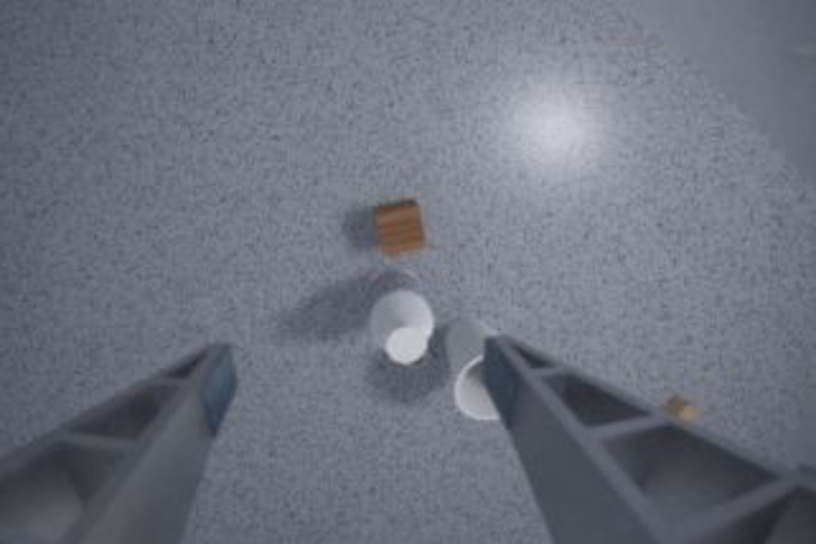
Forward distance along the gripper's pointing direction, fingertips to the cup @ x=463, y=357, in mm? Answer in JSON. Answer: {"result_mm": 243}
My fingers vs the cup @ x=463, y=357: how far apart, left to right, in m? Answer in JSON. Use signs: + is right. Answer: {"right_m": 0.093}
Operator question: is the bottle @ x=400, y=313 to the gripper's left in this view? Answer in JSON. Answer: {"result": false}
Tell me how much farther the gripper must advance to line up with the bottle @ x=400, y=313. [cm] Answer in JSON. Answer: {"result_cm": 22.5}
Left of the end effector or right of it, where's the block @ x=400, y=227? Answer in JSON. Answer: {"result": "right"}
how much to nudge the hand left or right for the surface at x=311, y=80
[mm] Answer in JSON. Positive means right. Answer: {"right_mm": -39}
